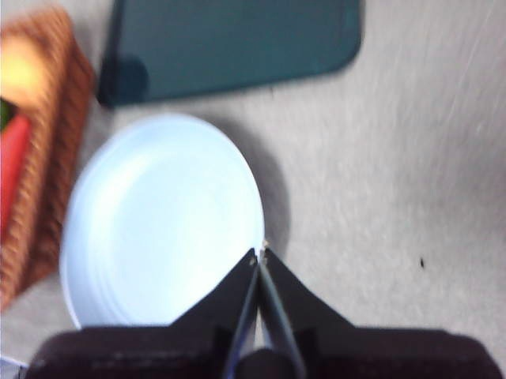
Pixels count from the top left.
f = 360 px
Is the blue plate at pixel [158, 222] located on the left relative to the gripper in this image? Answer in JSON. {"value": true}
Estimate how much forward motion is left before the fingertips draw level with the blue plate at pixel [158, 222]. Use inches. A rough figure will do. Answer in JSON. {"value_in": 7}
